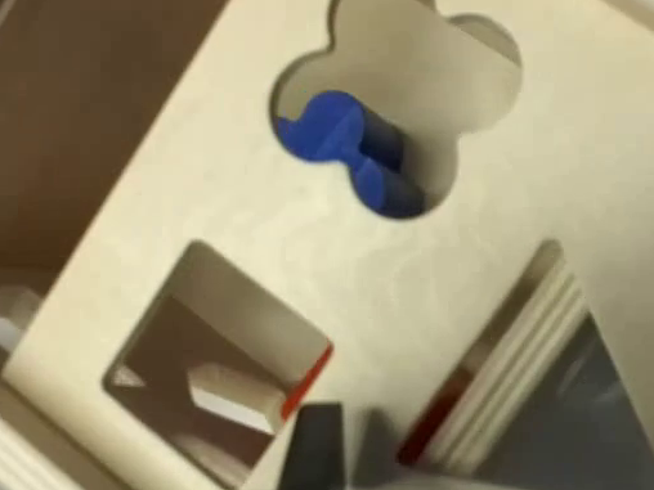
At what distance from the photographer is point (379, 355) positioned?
165 mm

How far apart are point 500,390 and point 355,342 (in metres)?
0.027

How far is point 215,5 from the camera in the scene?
27.9 centimetres

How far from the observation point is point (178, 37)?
0.270 metres

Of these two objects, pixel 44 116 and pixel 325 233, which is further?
pixel 44 116

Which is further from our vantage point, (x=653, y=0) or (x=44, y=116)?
(x=44, y=116)

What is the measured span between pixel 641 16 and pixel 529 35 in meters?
0.019

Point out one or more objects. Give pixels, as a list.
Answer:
- blue block [345,139]

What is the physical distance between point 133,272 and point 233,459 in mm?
40

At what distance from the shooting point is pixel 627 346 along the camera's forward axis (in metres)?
0.151

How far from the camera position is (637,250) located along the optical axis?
0.152 meters

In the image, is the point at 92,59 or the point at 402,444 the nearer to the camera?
the point at 402,444

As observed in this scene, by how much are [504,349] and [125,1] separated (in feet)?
0.461

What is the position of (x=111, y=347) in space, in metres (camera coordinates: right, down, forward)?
(-0.040, 0.020, 0.182)

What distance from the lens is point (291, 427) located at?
0.477 feet

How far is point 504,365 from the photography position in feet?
0.526

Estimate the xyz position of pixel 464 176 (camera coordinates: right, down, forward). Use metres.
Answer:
(0.024, -0.012, 0.163)

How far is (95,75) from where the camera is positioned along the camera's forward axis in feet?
0.818
